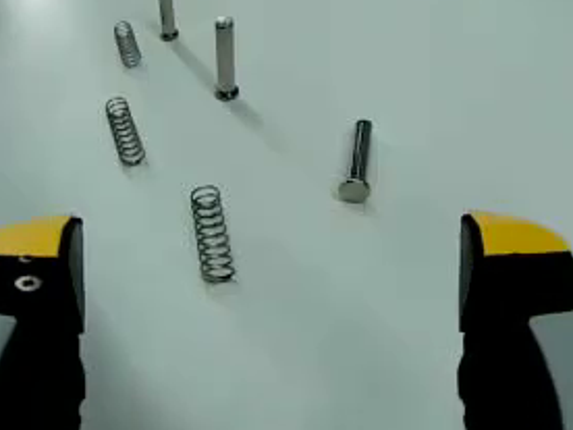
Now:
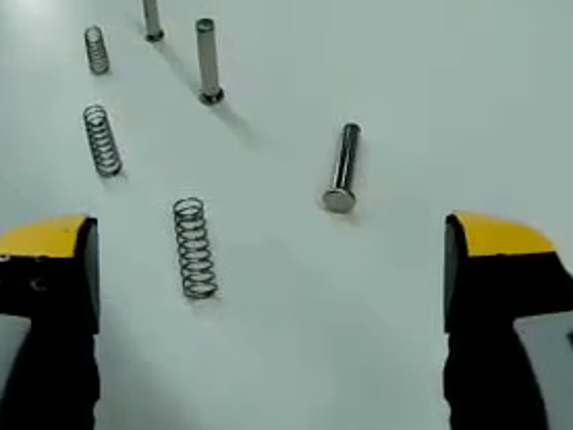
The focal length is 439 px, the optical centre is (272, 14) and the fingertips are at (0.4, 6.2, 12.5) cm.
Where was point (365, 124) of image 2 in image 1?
[377, 121]
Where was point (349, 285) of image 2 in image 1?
[363, 274]
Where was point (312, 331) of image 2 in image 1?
[326, 317]
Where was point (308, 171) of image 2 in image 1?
[321, 163]
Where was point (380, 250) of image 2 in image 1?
[392, 242]
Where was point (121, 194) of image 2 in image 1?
[143, 182]
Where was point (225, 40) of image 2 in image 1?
[240, 40]
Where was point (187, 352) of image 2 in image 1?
[199, 339]
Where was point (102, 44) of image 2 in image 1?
[133, 38]
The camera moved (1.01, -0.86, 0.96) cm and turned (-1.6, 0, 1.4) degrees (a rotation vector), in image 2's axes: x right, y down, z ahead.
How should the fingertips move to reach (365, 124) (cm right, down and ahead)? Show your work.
Same point in image 1: (377, 121)
Lens distortion: small
With the camera's turn undone = (377, 121) rotated by (1.6, 0, -1.4) degrees = (379, 106)
Shift in y = 106 - 124 = -18 px
Pixels from centre = 106 - 14 = 92 px
Depth = (focal length * move down - pixels from centre * move ahead) / shift = (439 * (-0.86) - 92 * 0.96) / (-18) = (-377.54 - 88.32) / (-18) = -465.86 / (-18) = 25.9 cm
Right of the camera ≈ 5.7 cm
Down from the camera ≈ 6.7 cm
From the fingertips = (right, down, depth) - fingertips = (5.7, 6.7, 25.9) - (0.4, 6.2, 12.5) = (5.3, 0.5, 13.4) cm
If I closed now, would that point be between the fingertips? no
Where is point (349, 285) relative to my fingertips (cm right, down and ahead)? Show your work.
Same point in image 1: (363, 274)
Lens distortion: too large to triangulate
Depth ≈ 16.9 cm
Right of the camera ≈ 3.5 cm
Down from the camera ≈ 12.3 cm
From the fingertips = (right, down, depth) - fingertips = (3.5, 12.3, 16.9) - (0.4, 6.2, 12.5) = (3.1, 6.1, 4.4) cm
If I closed now, would that point be between the fingertips? no
